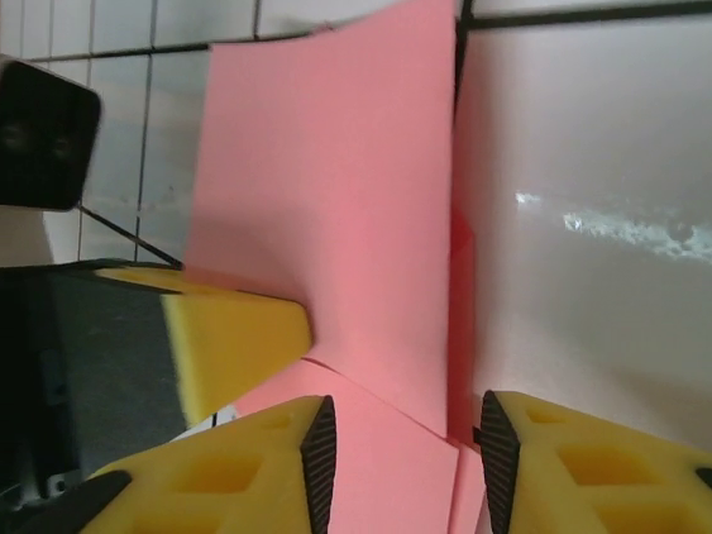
Measure the gap from the fingertips to the paper near (324, 172). Use cm. Roughly is fine. -> approximately 8cm
